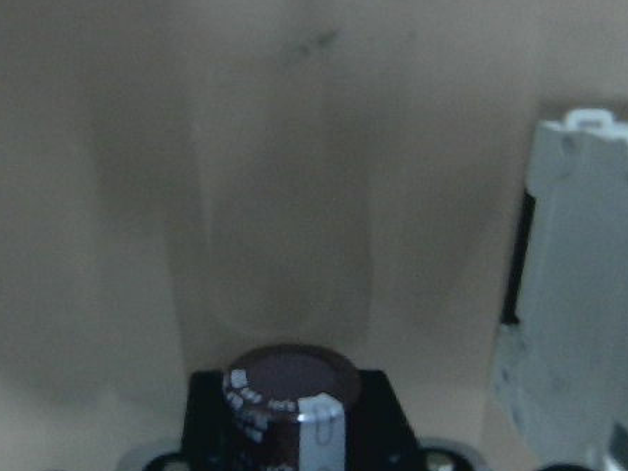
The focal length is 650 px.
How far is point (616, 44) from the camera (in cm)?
14.4
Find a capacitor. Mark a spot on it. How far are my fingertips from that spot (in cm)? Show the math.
Where the fingertips would meet: pixel (285, 411), depth ~ 16.0 cm
Capacitor: pixel (292, 394), depth ~ 13.2 cm
Forward = object depth - fingertip depth = 13.2 - 16.0 = -2.8 cm
Right of the fingertips ~ -0.1 cm
Down from the fingertips ~ -1.4 cm
Distance = sqrt(forward**2 + right**2 + down**2) = sqrt((-2.8)**2 + (-0.1)**2 + (-1.4)**2) = 3.1 cm
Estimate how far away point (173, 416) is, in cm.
15.6
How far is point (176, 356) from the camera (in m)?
0.151
